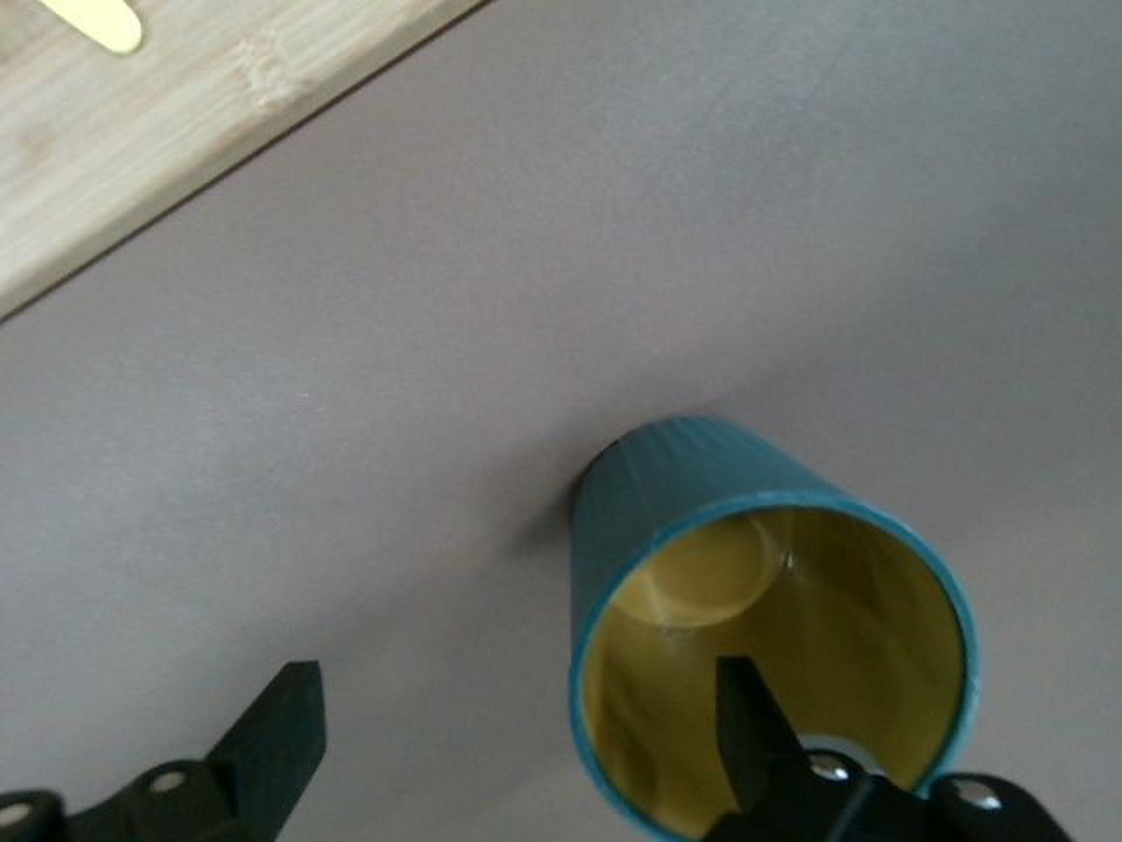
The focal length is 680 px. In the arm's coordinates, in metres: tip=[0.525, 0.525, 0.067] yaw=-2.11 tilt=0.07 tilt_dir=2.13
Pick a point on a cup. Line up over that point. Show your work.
Cup: at (702, 493)
Spot straight below the gripper: (537, 567)
Offset right in the image: about 0.039 m
Offset up in the image: about 0.049 m
Image right, in the arm's axes = (cos(yaw), sin(yaw)) = (cos(-2.11), sin(-2.11)) = (-0.513, -0.858)
Image up, in the arm's axes = (-sin(yaw), cos(yaw)) = (0.858, -0.513)
Move = offset right * image right + offset up * image up = 0.039 * (-0.513, -0.858) + 0.049 * (0.858, -0.513) = (0.022, -0.059) m
New position = tip + move = (0.525, 0.525) + (0.022, -0.059) = (0.547, 0.466) m
Length of the move = sqrt(0.022^2 + (-0.059)^2) = 0.063 m
Already lined up (within 0.02 m)? 0.063 >= 0.02, so no
